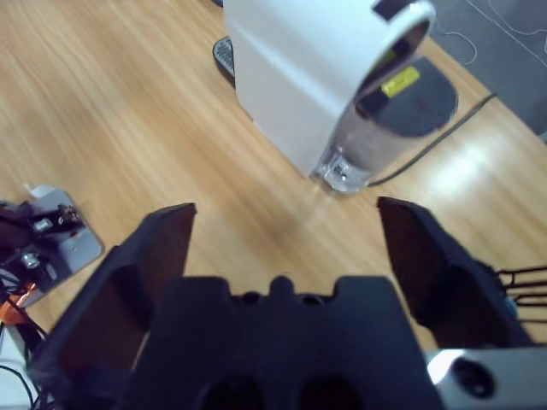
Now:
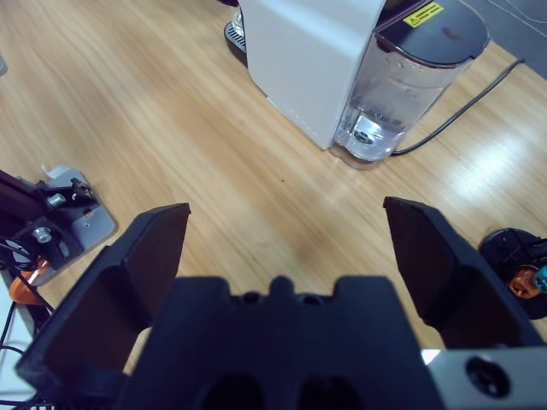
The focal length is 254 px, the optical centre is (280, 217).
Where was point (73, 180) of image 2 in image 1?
[60, 206]
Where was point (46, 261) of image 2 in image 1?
[35, 284]
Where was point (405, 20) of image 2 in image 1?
[383, 87]
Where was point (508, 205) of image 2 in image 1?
[466, 234]
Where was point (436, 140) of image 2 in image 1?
[408, 172]
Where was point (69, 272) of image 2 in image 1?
[57, 294]
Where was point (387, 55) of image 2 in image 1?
[364, 120]
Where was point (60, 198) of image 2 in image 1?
[47, 223]
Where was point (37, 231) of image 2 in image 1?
[25, 257]
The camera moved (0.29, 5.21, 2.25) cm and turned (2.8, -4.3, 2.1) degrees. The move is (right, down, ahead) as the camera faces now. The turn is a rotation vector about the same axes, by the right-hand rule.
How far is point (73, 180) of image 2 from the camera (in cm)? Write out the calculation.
Same point in image 1: (60, 206)
Lens distortion: small
Corrected for the turn = (60, 206) rotated by (-2.8, 4.3, -2.1) degrees = (91, 226)
Parallax in y = 226 − 180 = 46 px
Pixels from centre = 226 − 217 = 9 px
Depth = (focal length × move down − pixels from centre × move ahead) / parallax = (254 × 5.21 − 9 × 2.25) / 46 = (1323.34 − 20.25) / 46 = 1303.09 / 46 = 28.3 cm
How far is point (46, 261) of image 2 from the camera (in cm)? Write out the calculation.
Same point in image 1: (35, 284)
Lens distortion: too large to triangulate
Depth ≈ 27.4 cm
